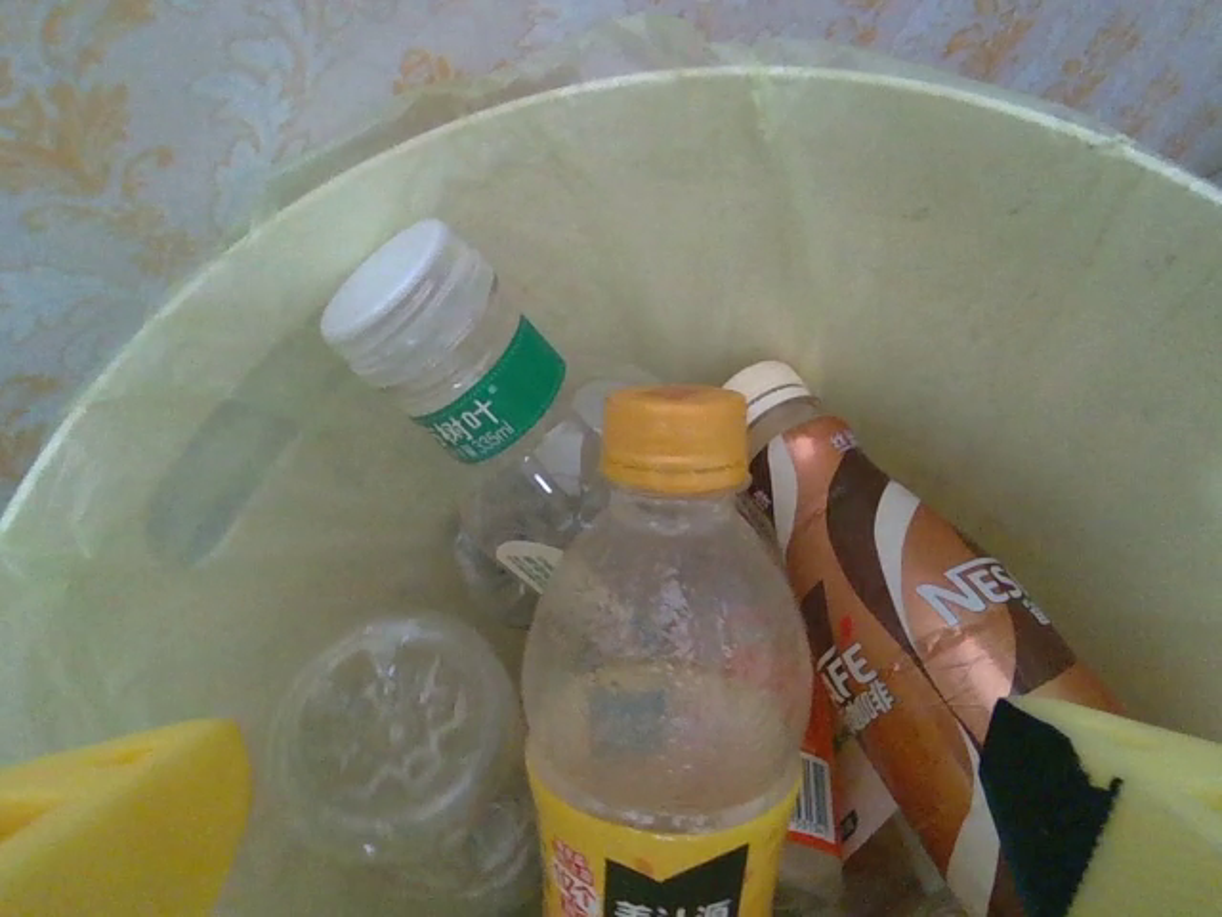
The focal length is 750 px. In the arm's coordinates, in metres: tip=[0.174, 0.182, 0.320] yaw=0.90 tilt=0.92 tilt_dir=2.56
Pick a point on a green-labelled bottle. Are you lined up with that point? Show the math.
Green-labelled bottle: pixel (449, 354)
Where the gripper would land if lowered vertically: (650, 775)
Error right in the image ≈ -0.042 m
Error up in the image ≈ 0.088 m
Image right, in the arm's axes = (cos(yaw), sin(yaw)) = (cos(0.90), sin(0.90)) = (0.622, 0.783)
Image up, in the arm's axes = (-sin(yaw), cos(yaw)) = (-0.783, 0.622)
Move = error right × image right + error up × image up = -0.042 × (0.622, 0.783) + 0.088 × (-0.783, 0.622) = (-0.095, 0.022) m
Target = tip + move = (0.174, 0.182) + (-0.095, 0.022) = (0.079, 0.204) m
Distance to move = √((-0.095)² + 0.022²) = 0.098 m
Lined up (within 0.02 m)? 0.098 ≥ 0.02, so no
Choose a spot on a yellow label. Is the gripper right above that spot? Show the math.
Yellow label: pixel (575, 833)
Where the gripper would land if lowered vertically: (650, 775)
Error right in the image ≈ -0.016 m
Error up in the image ≈ -0.012 m
Image right, in the arm's axes = (cos(yaw), sin(yaw)) = (cos(0.90), sin(0.90)) = (0.622, 0.783)
Image up, in the arm's axes = (-sin(yaw), cos(yaw)) = (-0.783, 0.622)
Move = error right × image right + error up × image up = -0.016 × (0.622, 0.783) + (-0.012) × (-0.783, 0.622) = (-0.001, -0.020) m
Target = tip + move = (0.174, 0.182) + (-0.001, -0.020) = (0.173, 0.162) m
Distance to move = √((-0.001)² + (-0.020)²) = 0.02002 m
Lined up (within 0.02 m)? 0.02002 ≥ 0.02, so no
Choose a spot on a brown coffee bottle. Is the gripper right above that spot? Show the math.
Brown coffee bottle: pixel (896, 614)
Where the gripper would land if lowered vertically: (650, 775)
Error right in the image ≈ 0.061 m
Error up in the image ≈ 0.038 m
Image right, in the arm's axes = (cos(yaw), sin(yaw)) = (cos(0.90), sin(0.90)) = (0.622, 0.783)
Image up, in the arm's axes = (-sin(yaw), cos(yaw)) = (-0.783, 0.622)
Move = error right × image right + error up × image up = 0.061 × (0.622, 0.783) + 0.038 × (-0.783, 0.622) = (0.008, 0.071) m
Target = tip + move = (0.174, 0.182) + (0.008, 0.071) = (0.182, 0.253) m
Distance to move = √(0.008² + 0.071²) = 0.071 m
Lined up (within 0.02 m)? 0.071 ≥ 0.02, so no
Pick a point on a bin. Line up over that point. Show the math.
Bin: pixel (955, 249)
Where the gripper would land if lowered vertically: (650, 775)
Error right in the image ≈ 0.078 m
Error up in the image ≈ 0.114 m
Image right, in the arm's axes = (cos(yaw), sin(yaw)) = (cos(0.90), sin(0.90)) = (0.622, 0.783)
Image up, in the arm's axes = (-sin(yaw), cos(yaw)) = (-0.783, 0.622)
Move = error right × image right + error up × image up = 0.078 × (0.622, 0.783) + 0.114 × (-0.783, 0.622) = (-0.041, 0.132) m
Target = tip + move = (0.174, 0.182) + (-0.041, 0.132) = (0.133, 0.314) m
Distance to move = √((-0.041)² + 0.132²) = 0.138 m
Already lined up (within 0.02 m)? 0.138 ≥ 0.02, so no
